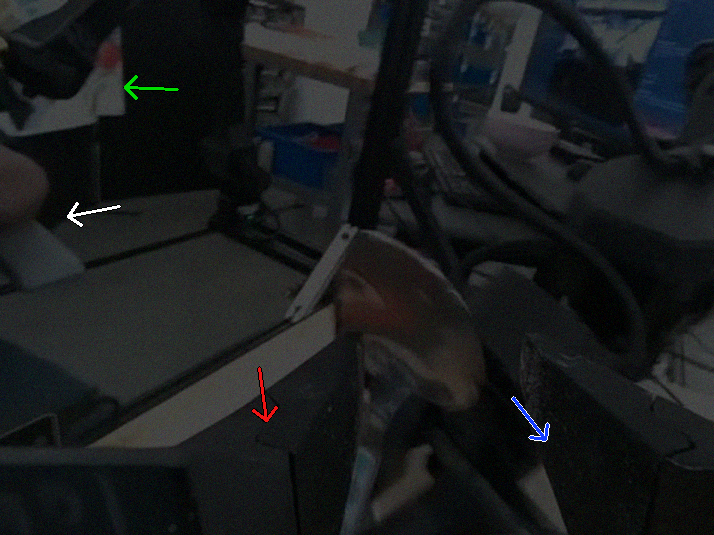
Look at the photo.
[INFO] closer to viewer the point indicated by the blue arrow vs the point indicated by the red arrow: point indicated by the red arrow
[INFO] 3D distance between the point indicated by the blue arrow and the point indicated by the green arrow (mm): 3257
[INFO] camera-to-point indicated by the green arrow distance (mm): 2869
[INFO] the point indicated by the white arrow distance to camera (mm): 2830
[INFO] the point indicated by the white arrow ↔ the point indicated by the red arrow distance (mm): 3194
